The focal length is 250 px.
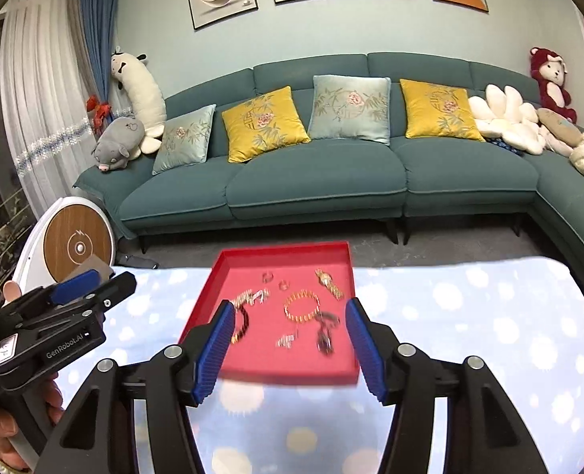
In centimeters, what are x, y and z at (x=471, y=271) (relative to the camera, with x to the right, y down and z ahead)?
(32.4, 6.1, 35.6)

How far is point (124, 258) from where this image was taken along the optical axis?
1.232 metres

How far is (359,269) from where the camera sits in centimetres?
42.6

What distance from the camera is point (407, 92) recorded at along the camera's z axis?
1.053m

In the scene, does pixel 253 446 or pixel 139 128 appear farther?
pixel 139 128

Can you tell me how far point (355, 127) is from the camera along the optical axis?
1.083 m

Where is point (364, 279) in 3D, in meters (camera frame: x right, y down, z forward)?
(0.124, 0.072, 0.401)

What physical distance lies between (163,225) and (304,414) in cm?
110.0

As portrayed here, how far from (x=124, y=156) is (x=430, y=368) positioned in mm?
1505

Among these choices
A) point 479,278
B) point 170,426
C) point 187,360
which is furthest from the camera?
point 479,278

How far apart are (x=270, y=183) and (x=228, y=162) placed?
394 mm

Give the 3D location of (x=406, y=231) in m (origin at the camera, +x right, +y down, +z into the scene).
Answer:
(0.507, -0.024, 1.010)

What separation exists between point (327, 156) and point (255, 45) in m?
1.034

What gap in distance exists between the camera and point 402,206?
0.899 metres

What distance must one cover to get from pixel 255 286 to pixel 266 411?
231mm

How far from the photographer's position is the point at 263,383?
0.269 meters

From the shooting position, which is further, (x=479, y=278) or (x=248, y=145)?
(x=248, y=145)

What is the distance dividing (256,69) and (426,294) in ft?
5.093

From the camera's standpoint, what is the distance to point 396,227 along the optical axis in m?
1.072

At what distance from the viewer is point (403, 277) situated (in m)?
0.387

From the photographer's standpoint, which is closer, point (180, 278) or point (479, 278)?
point (479, 278)

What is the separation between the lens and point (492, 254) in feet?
2.772

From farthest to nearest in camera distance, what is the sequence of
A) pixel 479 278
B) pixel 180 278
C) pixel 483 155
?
pixel 483 155 → pixel 180 278 → pixel 479 278
